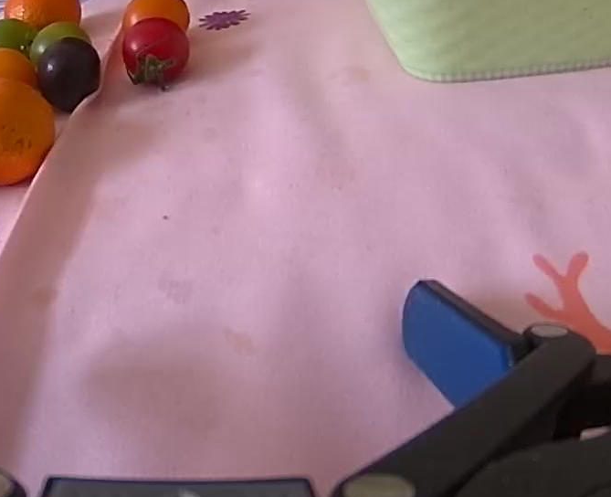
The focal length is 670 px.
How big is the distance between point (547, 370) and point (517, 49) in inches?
6.82

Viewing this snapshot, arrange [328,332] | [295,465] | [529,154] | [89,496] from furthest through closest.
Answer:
[529,154]
[328,332]
[295,465]
[89,496]

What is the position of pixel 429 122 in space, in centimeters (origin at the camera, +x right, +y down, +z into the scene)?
(4.3, -4.1, 22.8)

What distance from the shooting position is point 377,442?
0.144 metres

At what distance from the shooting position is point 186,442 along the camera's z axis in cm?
14.6

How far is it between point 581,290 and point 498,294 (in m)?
0.022

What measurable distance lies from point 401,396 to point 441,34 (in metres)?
0.133

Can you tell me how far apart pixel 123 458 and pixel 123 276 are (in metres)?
0.059

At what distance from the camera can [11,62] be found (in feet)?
0.828

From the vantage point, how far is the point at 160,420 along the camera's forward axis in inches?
5.93

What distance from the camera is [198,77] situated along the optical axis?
27.4 centimetres

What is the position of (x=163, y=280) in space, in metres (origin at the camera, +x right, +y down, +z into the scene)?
(-0.038, 0.009, 0.184)

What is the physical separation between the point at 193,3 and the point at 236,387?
0.254 meters

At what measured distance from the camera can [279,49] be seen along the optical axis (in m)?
0.286

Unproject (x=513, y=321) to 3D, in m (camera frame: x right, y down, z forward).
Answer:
(0.051, 0.019, 0.161)

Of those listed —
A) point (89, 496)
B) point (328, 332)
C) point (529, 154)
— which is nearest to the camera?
point (89, 496)

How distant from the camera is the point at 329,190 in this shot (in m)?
0.206

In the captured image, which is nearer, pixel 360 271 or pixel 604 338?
pixel 604 338

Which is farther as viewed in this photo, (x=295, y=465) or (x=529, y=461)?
(x=295, y=465)

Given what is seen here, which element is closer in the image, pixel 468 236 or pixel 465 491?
pixel 465 491

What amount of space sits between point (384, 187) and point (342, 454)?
89mm

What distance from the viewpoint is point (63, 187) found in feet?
0.718

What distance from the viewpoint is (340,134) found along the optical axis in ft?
0.750
